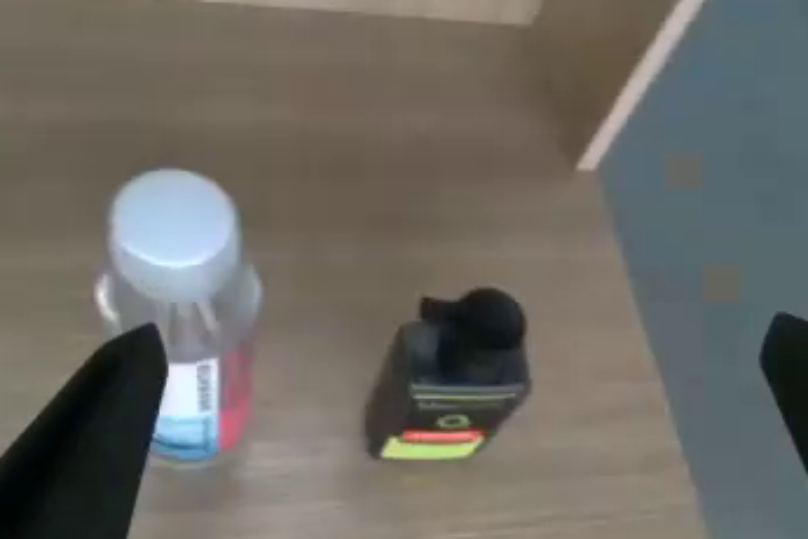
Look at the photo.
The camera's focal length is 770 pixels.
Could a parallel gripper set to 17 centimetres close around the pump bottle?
Yes.
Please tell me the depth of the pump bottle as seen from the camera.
36.7 centimetres.
